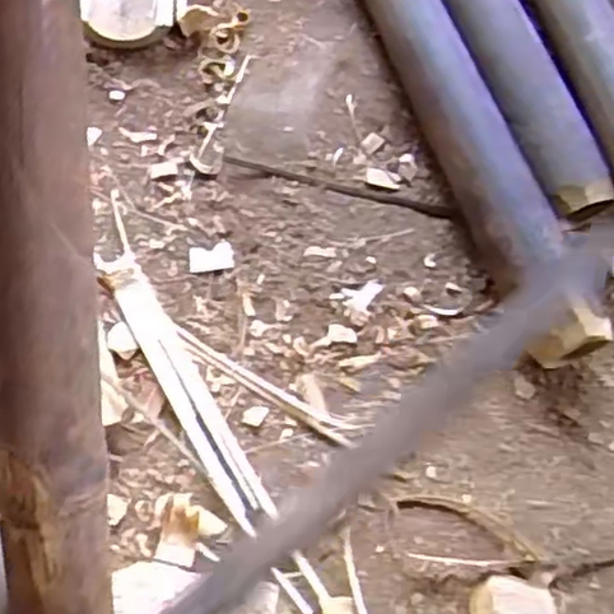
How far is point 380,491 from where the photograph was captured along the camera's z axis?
484mm

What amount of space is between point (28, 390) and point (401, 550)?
24.8cm

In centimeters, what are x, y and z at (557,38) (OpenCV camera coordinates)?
(17.7, -19.0, 57.6)

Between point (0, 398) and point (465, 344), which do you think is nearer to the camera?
point (0, 398)

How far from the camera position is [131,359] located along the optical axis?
502 millimetres

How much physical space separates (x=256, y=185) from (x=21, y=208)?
11.13 inches

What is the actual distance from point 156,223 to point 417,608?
0.281 meters

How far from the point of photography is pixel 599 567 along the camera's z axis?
1.569 feet

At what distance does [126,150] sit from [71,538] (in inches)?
11.99

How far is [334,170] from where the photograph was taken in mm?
559

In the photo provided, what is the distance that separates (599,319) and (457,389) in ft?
0.304

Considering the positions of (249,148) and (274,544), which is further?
(249,148)

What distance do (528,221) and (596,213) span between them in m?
0.067

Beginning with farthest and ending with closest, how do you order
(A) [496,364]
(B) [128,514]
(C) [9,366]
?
(A) [496,364]
(B) [128,514]
(C) [9,366]

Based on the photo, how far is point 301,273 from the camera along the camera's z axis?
53.6cm

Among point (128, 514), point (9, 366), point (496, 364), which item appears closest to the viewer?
point (9, 366)

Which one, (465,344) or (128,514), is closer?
(128,514)

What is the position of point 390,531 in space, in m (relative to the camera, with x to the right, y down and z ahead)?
(0.046, 0.124, 0.476)

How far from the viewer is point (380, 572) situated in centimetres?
46.8

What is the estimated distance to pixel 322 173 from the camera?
557mm

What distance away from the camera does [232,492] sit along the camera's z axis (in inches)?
18.80

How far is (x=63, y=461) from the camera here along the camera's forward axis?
0.327 metres

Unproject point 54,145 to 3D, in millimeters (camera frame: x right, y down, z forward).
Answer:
(-88, -56, 276)
